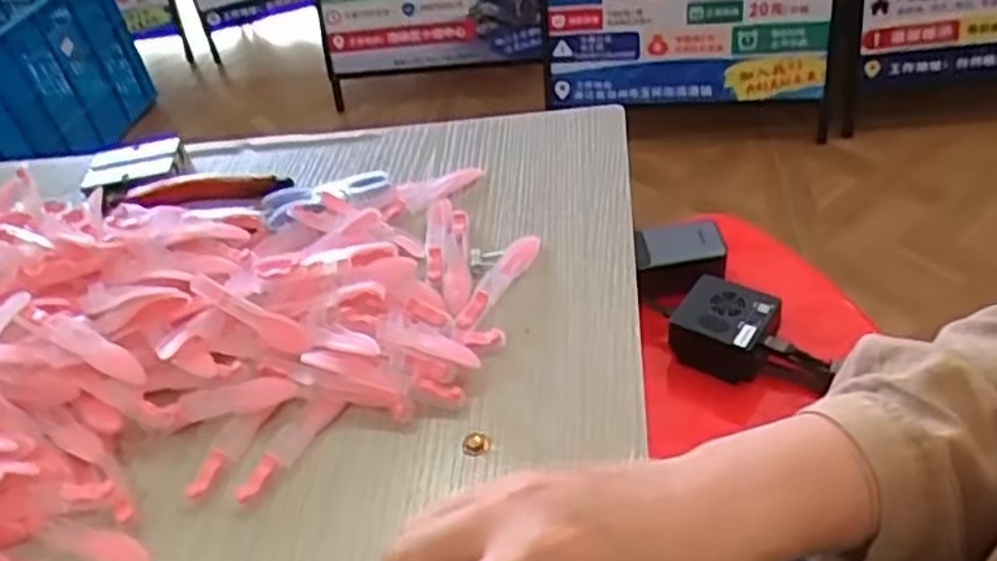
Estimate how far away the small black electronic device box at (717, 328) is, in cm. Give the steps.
Endpoints: (669, 316), (766, 355)
Actual size ≈ 9.5 cm
Apparent size = √((766 − 669)² + (355 − 316)²) = 105 px
Focal length ≈ 800 px
Depth = focal length × actual size / apparent size = 800 × 9.5 / 105 = 72.4 cm
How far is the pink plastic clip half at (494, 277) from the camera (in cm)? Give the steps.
Endpoints: (537, 236), (457, 326)
Actual size ≈ 6.3 cm
Apparent size = √((537 − 457)² + (326 − 236)²) = 120 px
Depth = focal length × actual size / apparent size = 800 × 6.3 / 120 = 42.0 cm
